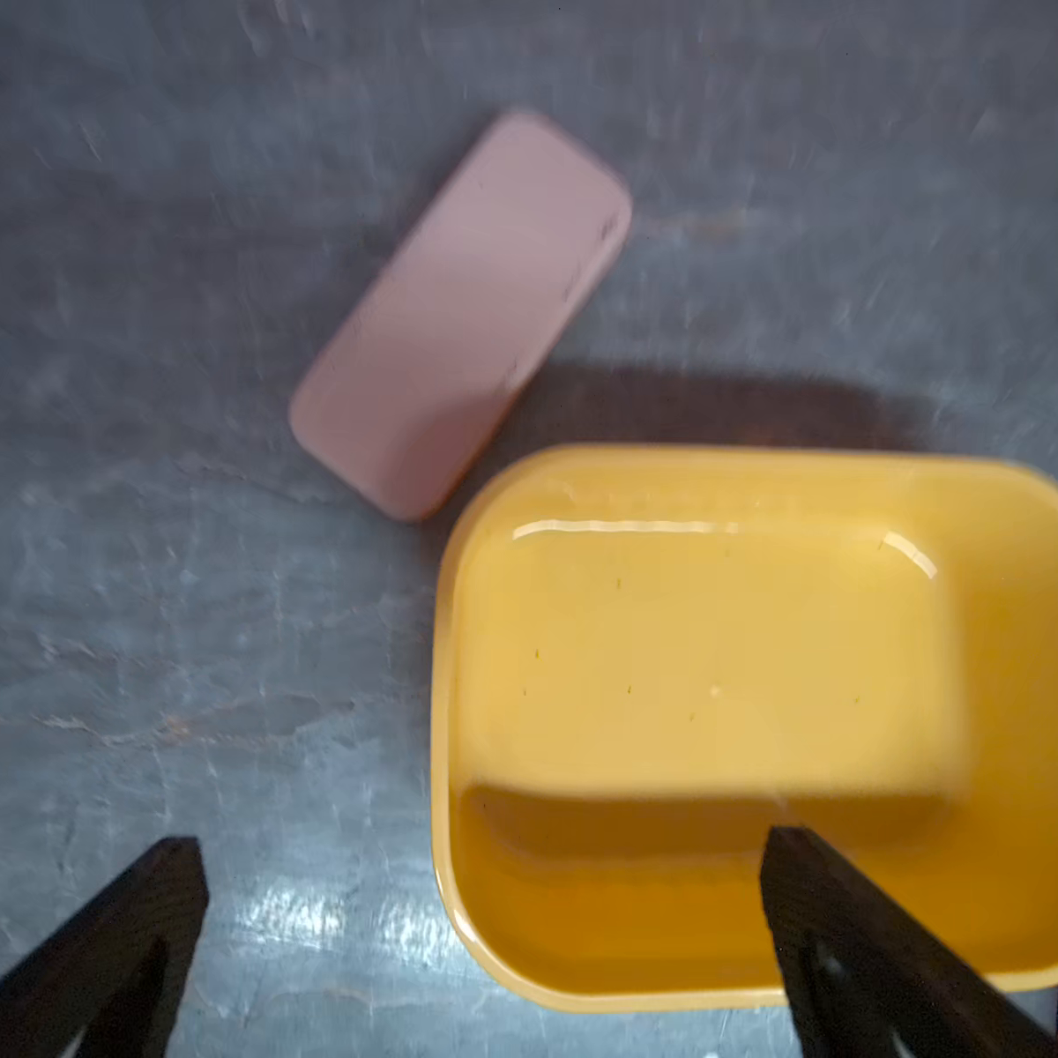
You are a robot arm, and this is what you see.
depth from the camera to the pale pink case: 226 millimetres.
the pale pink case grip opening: 68 millimetres.
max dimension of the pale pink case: 158 millimetres.
